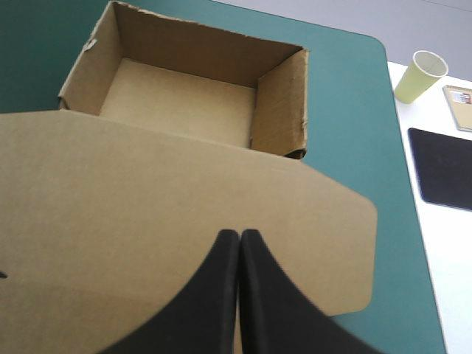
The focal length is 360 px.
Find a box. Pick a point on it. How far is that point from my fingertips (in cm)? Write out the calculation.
Where the fingertips would meet: at (239, 255), depth ≈ 12.2 cm
Box: at (153, 71), depth ≈ 58.1 cm
Ahead = object depth - fingertip depth = 58.1 - 12.2 = 45.9 cm
Right of the fingertips ≈ -13.2 cm
Down from the fingertips ≈ -17.2 cm
Distance = √(ahead² + right² + down²) = √(45.9² + (-13.2)² + (-17.2)²) = 50.8 cm
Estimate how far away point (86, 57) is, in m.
0.45
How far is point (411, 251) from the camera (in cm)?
50.8
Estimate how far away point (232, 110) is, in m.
0.57
